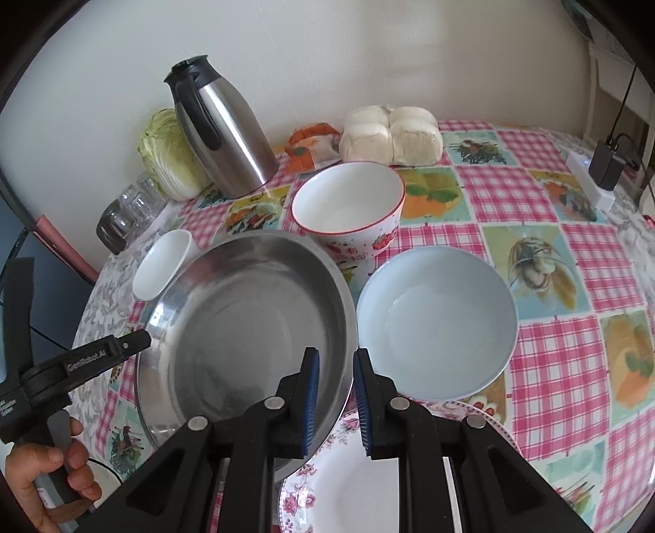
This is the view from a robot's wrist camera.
The surface at (507, 113) lies at roughly 34.8 cm from the camera.
Along the camera's viewing axis, the surface at (441, 115) is 40.4 cm out.
Of the surface at (414, 241) and the surface at (372, 345), the lower depth value goes to the surface at (372, 345).
distance from the surface at (507, 113) to the surface at (447, 425) is roughly 62.2 cm
Of the surface at (413, 395) and the surface at (151, 210), the one in front from the camera's view is the surface at (413, 395).
